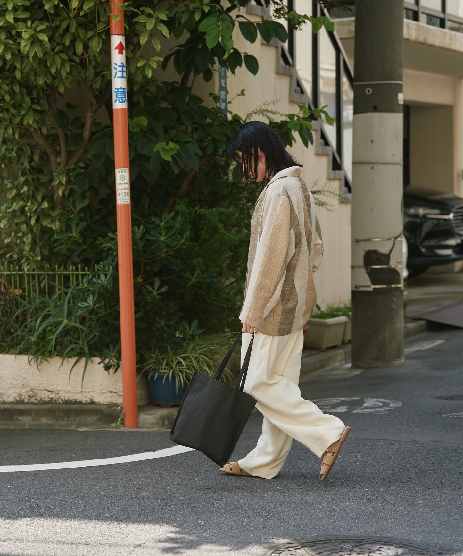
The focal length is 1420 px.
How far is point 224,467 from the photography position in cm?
808

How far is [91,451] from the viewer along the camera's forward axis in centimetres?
922

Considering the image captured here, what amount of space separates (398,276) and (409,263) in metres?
11.5

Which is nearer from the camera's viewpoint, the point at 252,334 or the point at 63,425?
the point at 252,334

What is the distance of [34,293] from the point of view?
1181 cm

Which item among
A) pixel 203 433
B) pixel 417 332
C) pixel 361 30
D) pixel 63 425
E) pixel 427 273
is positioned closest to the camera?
pixel 203 433

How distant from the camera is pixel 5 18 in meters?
9.94

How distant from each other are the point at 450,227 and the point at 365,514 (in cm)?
1910

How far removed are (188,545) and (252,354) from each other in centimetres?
160

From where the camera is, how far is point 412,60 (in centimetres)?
2791

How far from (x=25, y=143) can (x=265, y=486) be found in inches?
216

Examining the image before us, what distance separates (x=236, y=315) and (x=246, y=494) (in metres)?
5.41

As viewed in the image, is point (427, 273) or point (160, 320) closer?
point (160, 320)

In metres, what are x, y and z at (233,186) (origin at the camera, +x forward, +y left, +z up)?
(13.07, -0.02, 0.84)

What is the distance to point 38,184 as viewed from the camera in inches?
486

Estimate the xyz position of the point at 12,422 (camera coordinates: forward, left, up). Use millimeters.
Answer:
(10962, 1688, -1114)

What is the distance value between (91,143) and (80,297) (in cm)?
125

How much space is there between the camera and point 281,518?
266 inches

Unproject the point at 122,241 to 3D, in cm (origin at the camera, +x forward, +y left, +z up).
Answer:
(1019, 78, 26)

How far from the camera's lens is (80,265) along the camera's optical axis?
450 inches

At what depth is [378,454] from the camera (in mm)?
8701

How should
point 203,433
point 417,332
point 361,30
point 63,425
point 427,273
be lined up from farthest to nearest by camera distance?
point 427,273 > point 417,332 > point 361,30 > point 63,425 > point 203,433
